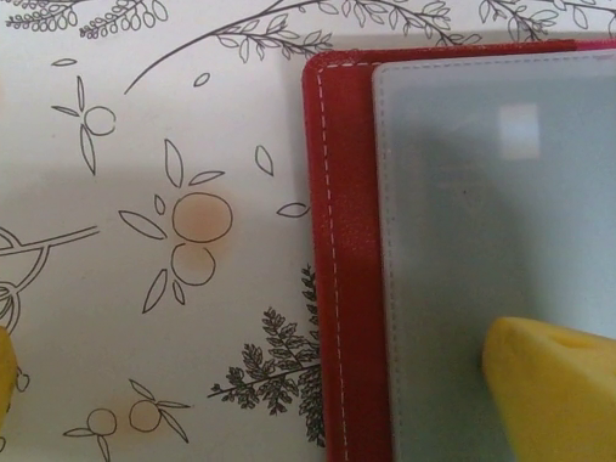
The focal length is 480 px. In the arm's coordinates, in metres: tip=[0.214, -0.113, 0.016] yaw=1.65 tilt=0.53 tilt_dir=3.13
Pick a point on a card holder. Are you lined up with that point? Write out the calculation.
Card holder: at (344, 244)
Going straight down, the gripper lands at: (245, 335)
Offset right in the image ~ 0.019 m
Offset up in the image ~ 0.019 m
Image right, in the arm's axes = (cos(yaw), sin(yaw)) = (cos(1.65), sin(1.65)) = (-0.079, 0.997)
Image up, in the arm's axes = (-sin(yaw), cos(yaw)) = (-0.997, -0.079)
Move = offset right * image right + offset up * image up = 0.019 * (-0.079, 0.997) + 0.019 * (-0.997, -0.079) = (-0.020, 0.017) m
Goal = tip + move = (0.214, -0.113) + (-0.020, 0.017) = (0.194, -0.096) m
Length of the move = sqrt((-0.020)**2 + 0.017**2) = 0.026 m
Lined up (within 0.02 m)? 0.026 >= 0.02, so no
